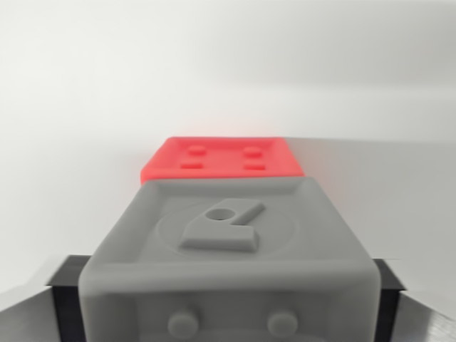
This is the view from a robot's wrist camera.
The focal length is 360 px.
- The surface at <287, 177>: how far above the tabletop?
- ~53 millimeters
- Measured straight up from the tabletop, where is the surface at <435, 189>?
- ~0 millimeters
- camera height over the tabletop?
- ~165 millimeters
